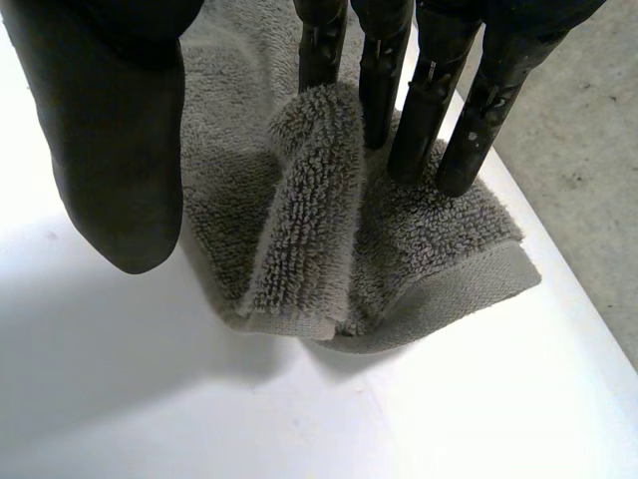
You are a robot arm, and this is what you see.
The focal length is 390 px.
Question: Seen from the camera, which is farther off, point 568,56 or point 556,318?
Answer: point 568,56

Question: Using depth, how far is point 582,321 from point 580,100 in centimetres? A rough figure will do. Leave out the unit.
Answer: 32

Question: camera to point 556,270 distance pls
Use centimetres. A rough figure will do. Leave out the unit.
Answer: 56

Question: depth from camera for point 522,118
Use centimetres. A rough figure will do. Leave out the unit.
Answer: 63

Question: Estimate depth: point 580,100. Use centimetres. A rough figure will do. Leave out the unit.
Answer: 58

Question: Guess how far point 582,321 is from the lens. Use centimetres. A rough figure will do. Leave out the unit.
Answer: 53

Question: How far back from the lens is point 598,51 in centimetres? A rough figure will do. Leave out the unit.
Answer: 56

